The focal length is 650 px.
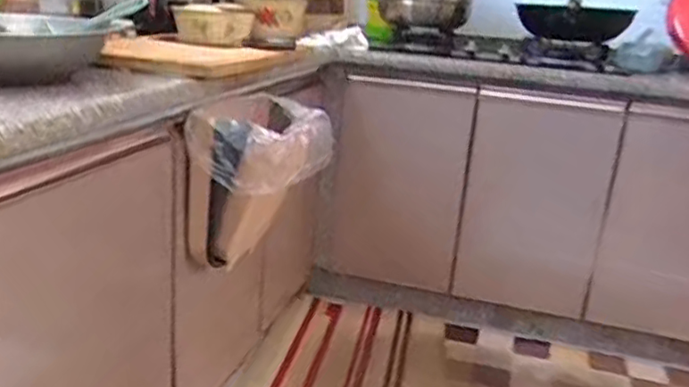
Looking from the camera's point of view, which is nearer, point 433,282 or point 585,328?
point 585,328

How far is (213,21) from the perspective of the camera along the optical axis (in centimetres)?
184.0

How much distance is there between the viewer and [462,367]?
6.055 ft

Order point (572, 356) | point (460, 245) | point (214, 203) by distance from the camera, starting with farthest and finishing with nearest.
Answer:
point (460, 245)
point (572, 356)
point (214, 203)

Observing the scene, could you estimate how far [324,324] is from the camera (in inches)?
81.04

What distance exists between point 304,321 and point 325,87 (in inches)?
30.29

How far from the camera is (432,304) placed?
7.172ft

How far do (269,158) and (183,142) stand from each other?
0.14 meters

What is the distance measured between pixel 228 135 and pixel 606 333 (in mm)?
1523

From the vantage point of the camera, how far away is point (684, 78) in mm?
1882

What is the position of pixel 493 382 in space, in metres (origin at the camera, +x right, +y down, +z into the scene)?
(0.411, 0.522, 1.808)

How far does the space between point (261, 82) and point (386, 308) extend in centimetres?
100.1

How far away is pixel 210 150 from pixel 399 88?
110.7cm

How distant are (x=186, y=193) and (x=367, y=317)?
1.12 metres

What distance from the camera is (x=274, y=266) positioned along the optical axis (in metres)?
1.75

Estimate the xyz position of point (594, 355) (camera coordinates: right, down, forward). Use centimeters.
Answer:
(78.7, 51.0, 205.7)

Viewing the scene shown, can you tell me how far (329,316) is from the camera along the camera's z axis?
83.11 inches

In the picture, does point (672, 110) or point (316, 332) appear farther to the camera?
point (316, 332)

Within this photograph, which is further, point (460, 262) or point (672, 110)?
point (460, 262)

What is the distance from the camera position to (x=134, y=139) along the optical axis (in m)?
1.10

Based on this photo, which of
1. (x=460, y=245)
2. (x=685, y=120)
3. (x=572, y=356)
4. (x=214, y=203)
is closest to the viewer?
(x=214, y=203)

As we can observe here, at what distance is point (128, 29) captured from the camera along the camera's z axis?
179.1cm

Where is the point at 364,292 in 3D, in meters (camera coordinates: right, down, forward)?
(0.071, 0.353, 2.319)
